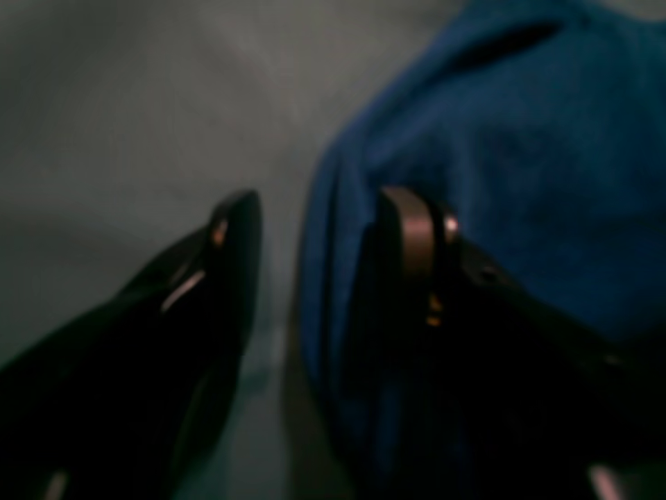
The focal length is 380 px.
What's the spatial distance between the spot at (424, 155) and the spot at (318, 443) in inches? Reply in plain English.
Answer: Roughly 3.9 in.
What is the depth separation between the spot at (72, 185) and the spot at (409, 21), the farther of the two in inches? Reply in plain English.
Answer: That's about 1.8 in.
Please compute the straight-line distance between the spot at (72, 185) and the spot at (107, 69). In inches, please. Reply in plain English.
Answer: Estimated: 1.5 in.
how far is it the spot at (409, 21) to the spot at (62, 71)
In inches, please. Reply in plain English.
Answer: About 5.0 in, straight-line.
Estimate the camera's range to the spot at (318, 443). In inches, please. Reply in plain English.
Answer: Maybe 4.6 in.
Depth reading at the spot at (424, 155) in inches? Reply in plain English.
Answer: Somewhere near 4.9 in.
Estimate how far from the lens the spot at (506, 200) is. In inches, please. Reply in plain English.
Answer: Close to 5.1 in.
